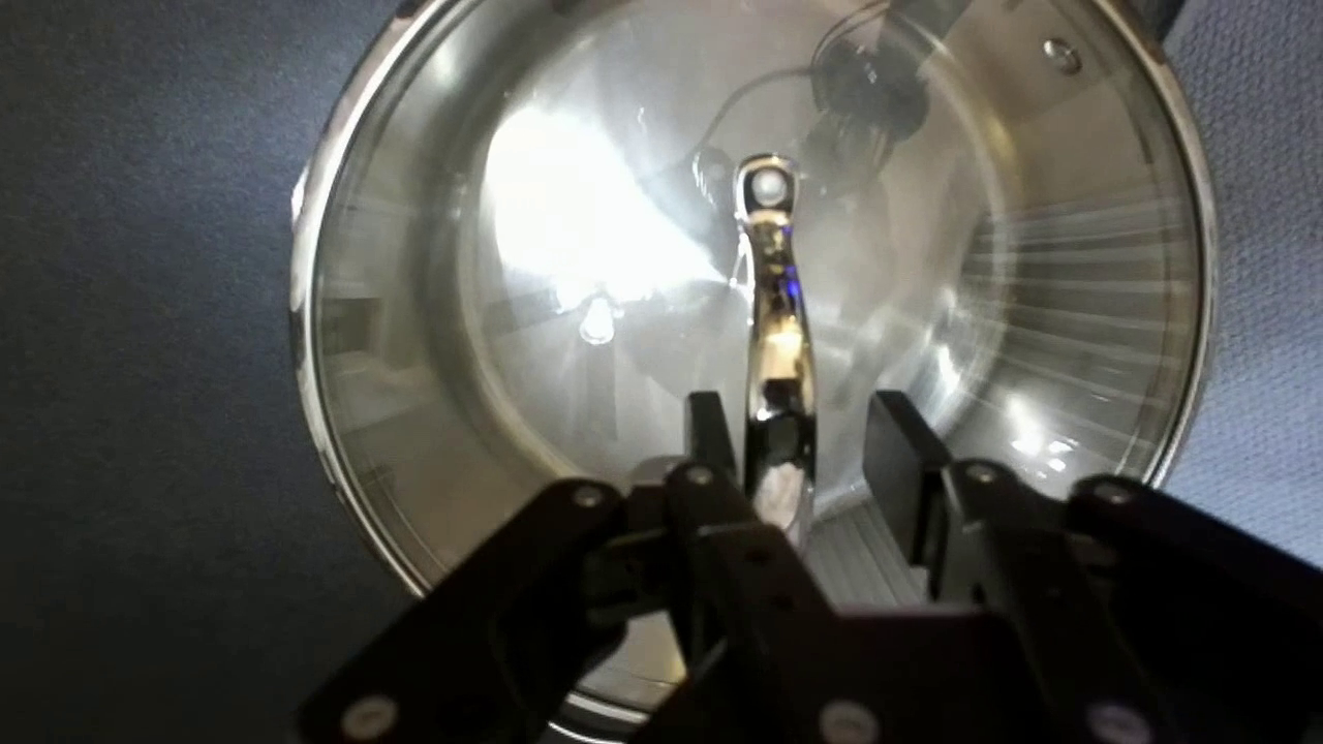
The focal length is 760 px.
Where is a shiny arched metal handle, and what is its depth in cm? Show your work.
Location: (778, 396)
Edge pixels: (749, 350), (811, 348)
Apparent size = √((811 - 749)² + (350 - 348)²) = 62 px
Real size ≈ 1.2 cm
Depth = focal length · real size / apparent size = 760 · 1.2 / 62 = 14.7 cm
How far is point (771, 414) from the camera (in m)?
0.14
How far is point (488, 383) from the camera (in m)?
0.31
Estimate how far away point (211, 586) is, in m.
0.36
